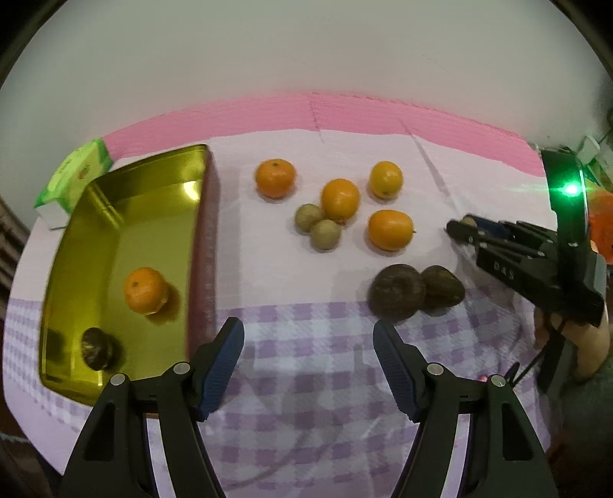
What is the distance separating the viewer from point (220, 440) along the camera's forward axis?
118mm

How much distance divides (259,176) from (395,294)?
15.4 cm

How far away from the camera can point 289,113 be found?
0.32 meters

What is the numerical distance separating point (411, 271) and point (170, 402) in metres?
0.16

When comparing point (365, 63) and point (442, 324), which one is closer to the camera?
point (442, 324)

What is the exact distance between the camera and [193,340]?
0.11 meters

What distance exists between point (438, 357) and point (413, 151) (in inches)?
10.42

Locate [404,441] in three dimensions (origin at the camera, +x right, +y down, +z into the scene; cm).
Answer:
(6.9, 12.9, 11.9)

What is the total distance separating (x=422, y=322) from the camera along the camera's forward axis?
16.8 cm

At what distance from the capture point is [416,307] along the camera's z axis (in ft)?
0.50

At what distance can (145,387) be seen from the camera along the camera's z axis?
0.199 ft

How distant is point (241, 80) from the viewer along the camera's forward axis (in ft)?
1.05

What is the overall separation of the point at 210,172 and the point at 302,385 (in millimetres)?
187

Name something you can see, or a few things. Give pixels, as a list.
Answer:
- tray [95, 214]

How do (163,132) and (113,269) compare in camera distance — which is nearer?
(113,269)

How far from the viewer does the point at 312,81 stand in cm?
33.7

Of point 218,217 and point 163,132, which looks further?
point 163,132

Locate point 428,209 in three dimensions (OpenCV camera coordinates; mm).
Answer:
(131, -54, 227)
